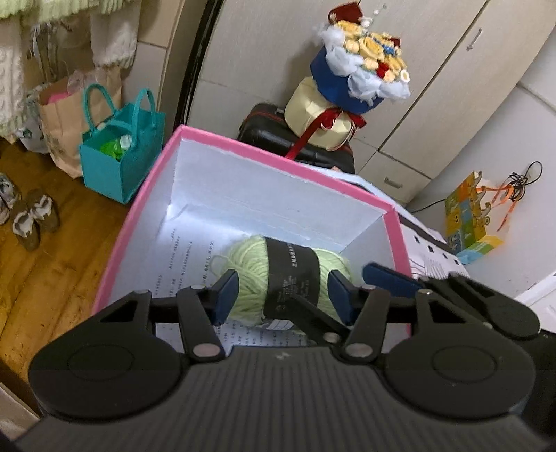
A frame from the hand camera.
**Question:** For this image, determine the depth of the light green yarn ball seen at (250, 274). (in cm)
**Answer:** 18.2

**Question:** Is the bouquet seen at (361, 79) less than 30cm out from the lens? (yes/no)
**Answer:** No.

**Question:** Out of the dark suitcase seen at (278, 135) and the pink box seen at (278, 167), which one is the farther away?
**Answer:** dark suitcase

**Question:** Depth estimate for the teal bag seen at (117, 163), please. (in cm)
**Answer:** 60.3

**Question:** Depth order question: does point (200, 332) come after point (73, 315) going away from the camera? (yes/no)
**Answer:** No.

**Question:** How far away does point (438, 366) sit from the point where this was shot (cm)?
**Answer:** 4.8

**Question:** Looking at this photo, would you say point (315, 291) is nearer to the camera than point (421, 118)? (yes/no)
**Answer:** Yes.

**Question:** Estimate, in the real 3D scene, the distance from the light green yarn ball seen at (250, 274) to the teal bag seen at (117, 163). (in cm)
**Answer:** 62.6

